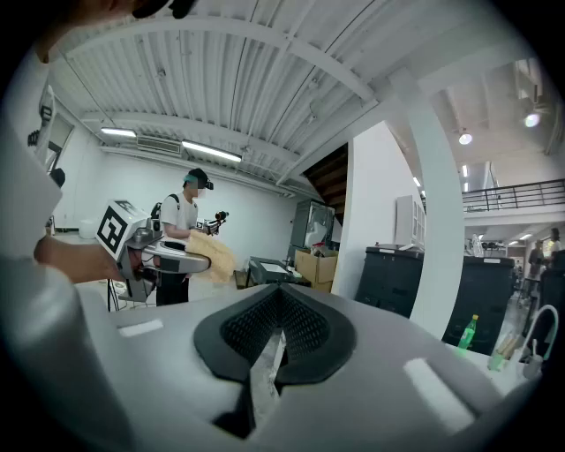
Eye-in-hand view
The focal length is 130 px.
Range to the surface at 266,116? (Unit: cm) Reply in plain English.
The surface at 266,116 sits 168.3 centimetres from the camera.
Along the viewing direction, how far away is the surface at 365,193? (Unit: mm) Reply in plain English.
The camera sees the surface at 365,193 at a depth of 1448 millimetres.
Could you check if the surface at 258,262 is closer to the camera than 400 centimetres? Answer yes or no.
Yes.
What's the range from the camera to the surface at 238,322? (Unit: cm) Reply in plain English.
Along the camera's viewing axis, the surface at 238,322 is 6.2 centimetres out.
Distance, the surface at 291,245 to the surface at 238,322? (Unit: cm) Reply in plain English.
The segment joining the surface at 291,245 and the surface at 238,322 has a length of 246.9 centimetres.
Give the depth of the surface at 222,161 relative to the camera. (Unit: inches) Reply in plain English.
The surface at 222,161 is at a depth of 125.9 inches.
